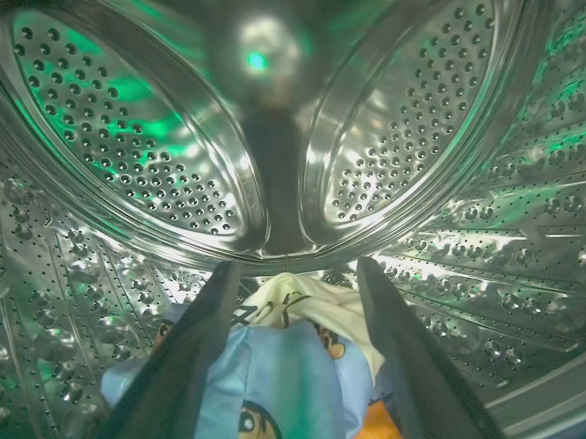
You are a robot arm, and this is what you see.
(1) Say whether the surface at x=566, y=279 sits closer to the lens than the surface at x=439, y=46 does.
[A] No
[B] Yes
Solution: B
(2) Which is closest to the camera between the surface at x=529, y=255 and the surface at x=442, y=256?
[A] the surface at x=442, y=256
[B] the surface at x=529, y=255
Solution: B
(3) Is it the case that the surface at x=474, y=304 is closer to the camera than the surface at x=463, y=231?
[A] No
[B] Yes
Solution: B
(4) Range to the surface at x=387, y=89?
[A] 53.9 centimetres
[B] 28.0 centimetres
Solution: B
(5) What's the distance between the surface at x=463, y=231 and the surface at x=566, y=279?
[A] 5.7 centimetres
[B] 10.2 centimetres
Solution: B
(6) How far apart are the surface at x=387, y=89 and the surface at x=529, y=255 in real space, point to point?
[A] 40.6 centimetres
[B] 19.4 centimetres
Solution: B
